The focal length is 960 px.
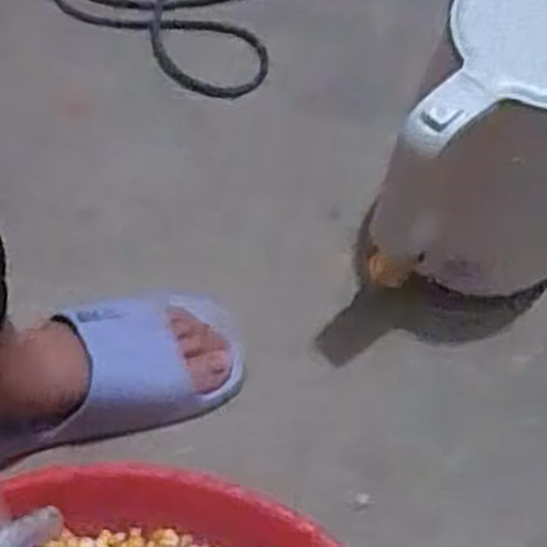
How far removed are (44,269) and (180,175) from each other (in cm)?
14.7

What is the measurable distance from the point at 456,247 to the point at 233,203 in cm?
20.0

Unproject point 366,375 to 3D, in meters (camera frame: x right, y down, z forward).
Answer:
(0.072, 0.079, 0.760)

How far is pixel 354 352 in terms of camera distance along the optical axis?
764 millimetres

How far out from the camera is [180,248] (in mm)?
814

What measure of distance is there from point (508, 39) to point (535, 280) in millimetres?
225

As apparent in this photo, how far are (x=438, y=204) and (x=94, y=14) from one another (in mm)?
415

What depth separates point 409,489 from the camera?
72.6 centimetres

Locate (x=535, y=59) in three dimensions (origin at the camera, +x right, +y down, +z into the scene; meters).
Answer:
(0.160, -0.133, 0.606)

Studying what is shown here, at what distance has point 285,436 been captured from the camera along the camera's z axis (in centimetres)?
73.1

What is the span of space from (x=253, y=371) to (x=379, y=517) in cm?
14.3

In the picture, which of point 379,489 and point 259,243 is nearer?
point 379,489

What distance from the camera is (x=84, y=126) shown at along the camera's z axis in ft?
2.84

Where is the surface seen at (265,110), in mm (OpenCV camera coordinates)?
(-8, -152, 887)

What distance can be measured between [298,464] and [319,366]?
0.265 ft

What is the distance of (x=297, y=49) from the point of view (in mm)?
925

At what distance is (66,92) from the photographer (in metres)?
0.88

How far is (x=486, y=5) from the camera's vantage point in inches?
24.88

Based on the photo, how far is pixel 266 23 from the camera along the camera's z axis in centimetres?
94.9

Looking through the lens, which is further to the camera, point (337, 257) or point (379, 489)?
point (337, 257)
